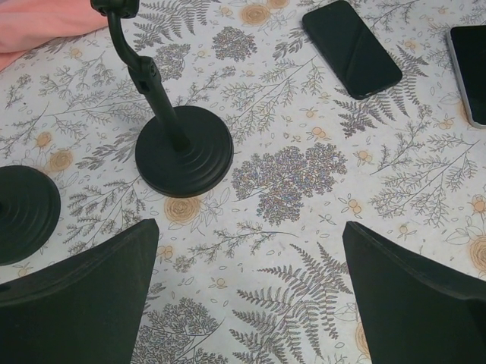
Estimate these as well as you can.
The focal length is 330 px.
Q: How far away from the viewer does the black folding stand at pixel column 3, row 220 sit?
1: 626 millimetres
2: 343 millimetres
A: 2
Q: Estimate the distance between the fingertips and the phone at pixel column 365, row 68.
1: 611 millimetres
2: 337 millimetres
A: 2
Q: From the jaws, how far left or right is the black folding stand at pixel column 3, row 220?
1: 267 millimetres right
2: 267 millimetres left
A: 2
